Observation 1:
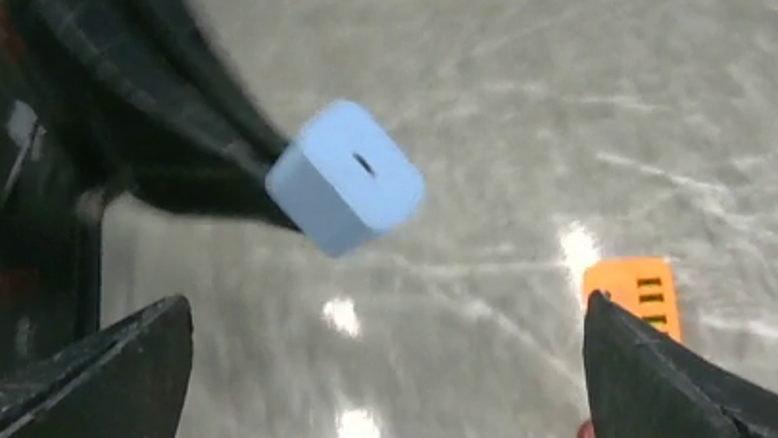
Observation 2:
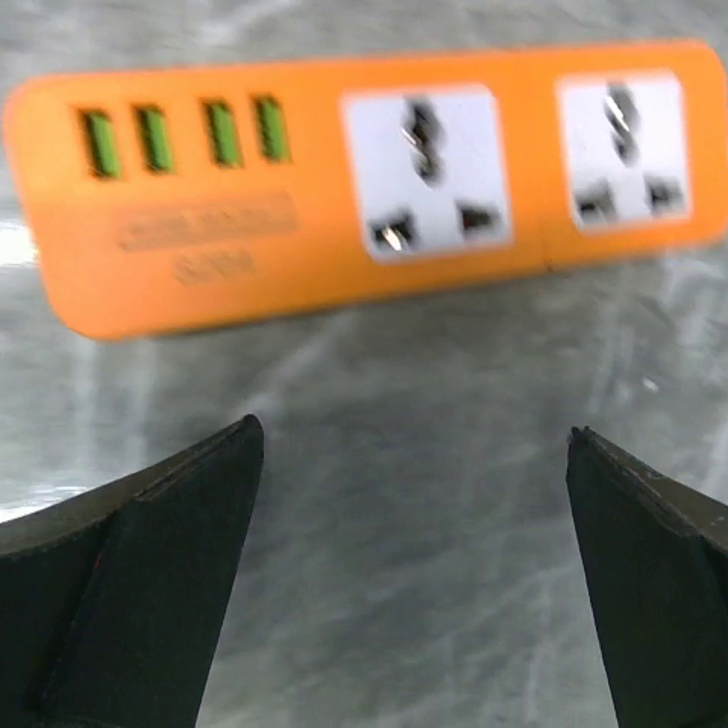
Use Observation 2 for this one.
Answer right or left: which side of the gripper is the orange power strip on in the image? Left.
